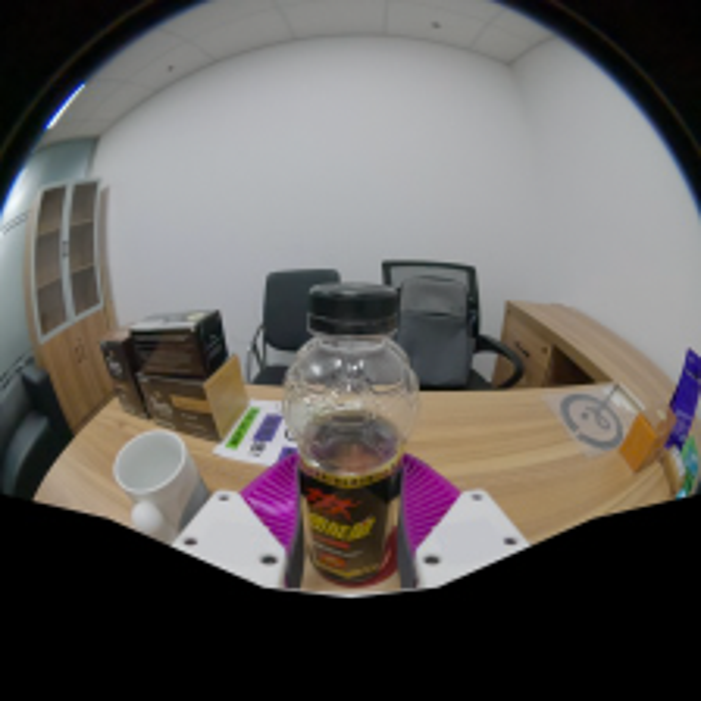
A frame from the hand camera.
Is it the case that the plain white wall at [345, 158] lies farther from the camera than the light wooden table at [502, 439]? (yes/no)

Yes.

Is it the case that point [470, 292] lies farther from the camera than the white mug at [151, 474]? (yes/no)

Yes.

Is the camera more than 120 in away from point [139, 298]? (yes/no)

No.

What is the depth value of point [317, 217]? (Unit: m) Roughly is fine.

From the lens, point [317, 217] is about 1.37 m away.

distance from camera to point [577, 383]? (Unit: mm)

Point [577, 383] has a depth from the camera of 789 mm.

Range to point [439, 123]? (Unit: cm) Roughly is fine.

Point [439, 123] has a depth from the camera of 108 cm.

